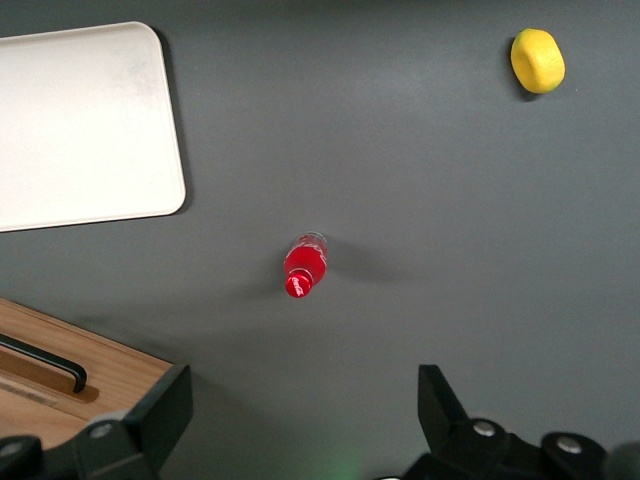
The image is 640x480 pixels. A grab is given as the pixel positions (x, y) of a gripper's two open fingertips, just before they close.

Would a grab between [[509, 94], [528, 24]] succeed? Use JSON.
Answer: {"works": false, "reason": "slips"}

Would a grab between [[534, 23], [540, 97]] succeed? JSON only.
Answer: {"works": true}

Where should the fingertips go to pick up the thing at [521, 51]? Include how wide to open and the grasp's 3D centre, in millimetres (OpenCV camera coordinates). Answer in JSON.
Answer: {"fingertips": [[515, 90], [558, 36]], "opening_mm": 80, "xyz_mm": [273, -228, 491]}

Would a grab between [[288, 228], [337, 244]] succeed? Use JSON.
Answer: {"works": false, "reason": "misses"}

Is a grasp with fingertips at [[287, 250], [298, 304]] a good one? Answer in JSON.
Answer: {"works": true}

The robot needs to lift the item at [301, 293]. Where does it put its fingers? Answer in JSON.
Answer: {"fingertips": [[270, 257], [336, 288]]}

